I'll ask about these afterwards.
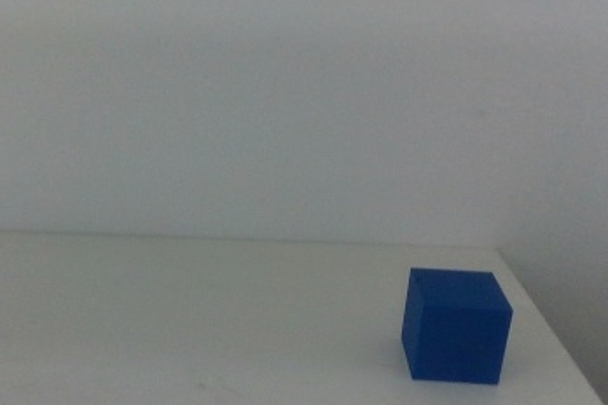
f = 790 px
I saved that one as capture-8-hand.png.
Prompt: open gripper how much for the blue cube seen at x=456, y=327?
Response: About 6.1 cm, judging by the image.

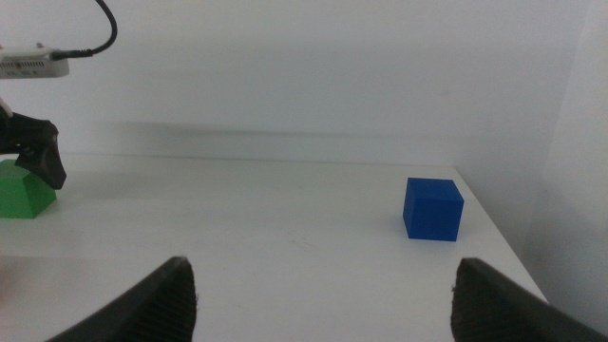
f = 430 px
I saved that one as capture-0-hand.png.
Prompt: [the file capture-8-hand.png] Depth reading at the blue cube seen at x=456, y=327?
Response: The blue cube seen at x=456, y=327 sits about 46.7 cm away.

